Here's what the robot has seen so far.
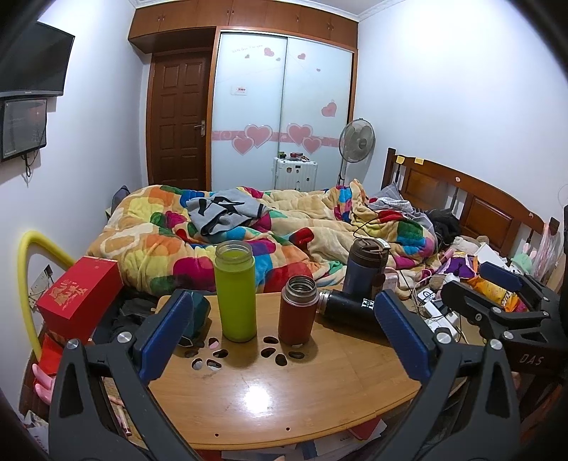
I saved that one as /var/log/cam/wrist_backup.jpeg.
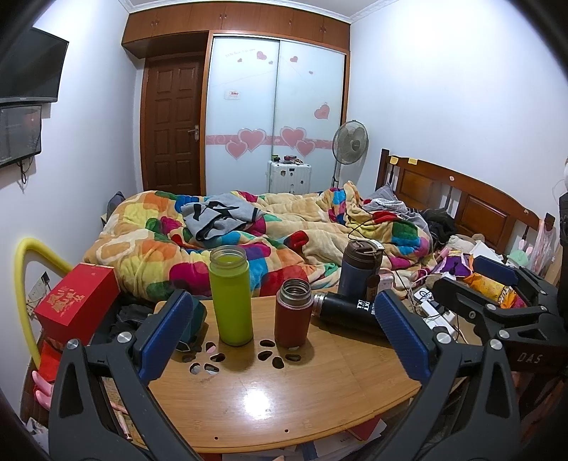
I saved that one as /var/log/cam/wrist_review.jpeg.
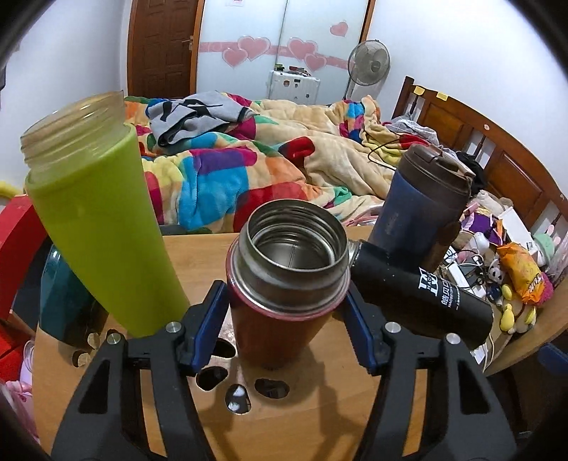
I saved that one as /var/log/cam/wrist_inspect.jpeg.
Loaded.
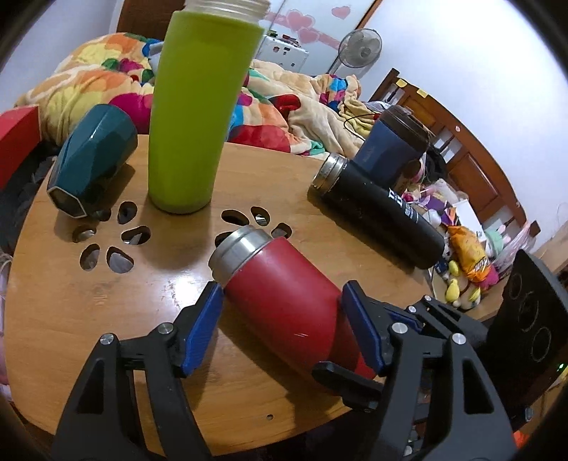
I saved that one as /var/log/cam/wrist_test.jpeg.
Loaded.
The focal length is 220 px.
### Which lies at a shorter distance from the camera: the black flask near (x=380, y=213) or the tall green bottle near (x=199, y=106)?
The tall green bottle

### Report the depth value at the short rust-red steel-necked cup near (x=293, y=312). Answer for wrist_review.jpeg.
~31.7 centimeters

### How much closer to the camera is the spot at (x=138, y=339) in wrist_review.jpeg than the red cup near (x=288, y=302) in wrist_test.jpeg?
4.3 centimeters

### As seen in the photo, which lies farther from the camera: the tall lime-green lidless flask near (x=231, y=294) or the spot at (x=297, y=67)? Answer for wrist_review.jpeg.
The spot at (x=297, y=67)

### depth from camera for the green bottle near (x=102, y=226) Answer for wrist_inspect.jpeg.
~6.5 centimeters

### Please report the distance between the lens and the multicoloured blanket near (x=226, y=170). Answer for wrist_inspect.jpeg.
~41.6 centimeters

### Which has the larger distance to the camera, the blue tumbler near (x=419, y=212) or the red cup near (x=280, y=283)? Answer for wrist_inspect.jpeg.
The blue tumbler

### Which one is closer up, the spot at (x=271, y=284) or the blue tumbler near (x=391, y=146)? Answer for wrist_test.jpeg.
The spot at (x=271, y=284)

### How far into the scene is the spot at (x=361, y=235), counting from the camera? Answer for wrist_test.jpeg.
~27.6 centimeters

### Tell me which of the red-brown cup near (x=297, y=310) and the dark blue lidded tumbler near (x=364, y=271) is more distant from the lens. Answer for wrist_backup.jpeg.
The dark blue lidded tumbler

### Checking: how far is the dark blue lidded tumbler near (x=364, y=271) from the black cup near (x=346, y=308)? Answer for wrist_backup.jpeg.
~8.0 centimeters

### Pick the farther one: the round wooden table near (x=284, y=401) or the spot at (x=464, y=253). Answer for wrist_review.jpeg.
The spot at (x=464, y=253)

